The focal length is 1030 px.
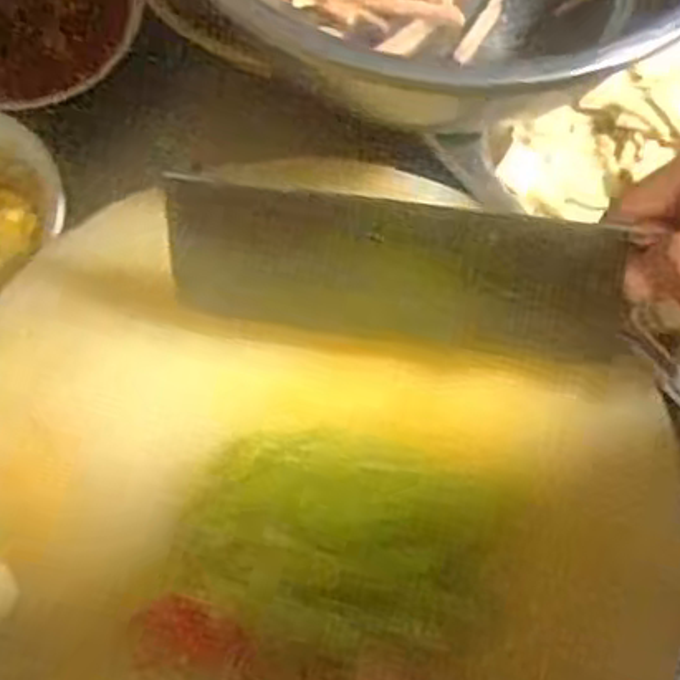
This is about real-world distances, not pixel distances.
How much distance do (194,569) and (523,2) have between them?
371mm

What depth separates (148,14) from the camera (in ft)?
2.02

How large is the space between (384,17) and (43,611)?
37.3cm

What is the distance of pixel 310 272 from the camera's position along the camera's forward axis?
501mm

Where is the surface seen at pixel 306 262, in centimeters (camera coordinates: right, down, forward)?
(-1.6, -3.7, 49.6)

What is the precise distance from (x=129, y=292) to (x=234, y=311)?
0.239 feet

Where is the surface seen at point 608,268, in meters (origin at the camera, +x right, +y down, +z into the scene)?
(0.122, -0.032, 0.467)

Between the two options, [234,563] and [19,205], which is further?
[19,205]

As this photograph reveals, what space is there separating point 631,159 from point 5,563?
424mm

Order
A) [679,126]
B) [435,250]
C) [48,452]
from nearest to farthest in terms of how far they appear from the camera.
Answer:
[435,250] < [48,452] < [679,126]

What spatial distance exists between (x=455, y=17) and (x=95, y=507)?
0.34 metres

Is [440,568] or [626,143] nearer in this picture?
[440,568]

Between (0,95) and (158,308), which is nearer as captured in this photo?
(158,308)

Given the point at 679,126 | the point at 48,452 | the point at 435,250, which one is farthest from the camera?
the point at 679,126

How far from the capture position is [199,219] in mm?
485

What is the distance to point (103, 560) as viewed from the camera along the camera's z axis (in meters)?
0.53

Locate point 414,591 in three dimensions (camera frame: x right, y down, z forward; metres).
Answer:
(0.035, 0.116, 0.480)

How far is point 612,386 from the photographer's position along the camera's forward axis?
1.786 ft

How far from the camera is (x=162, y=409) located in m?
0.55

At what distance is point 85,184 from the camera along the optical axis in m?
0.65

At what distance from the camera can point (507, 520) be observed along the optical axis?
51.3 centimetres

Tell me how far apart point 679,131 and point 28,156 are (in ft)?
1.28

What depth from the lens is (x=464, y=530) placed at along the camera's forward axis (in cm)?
50.3
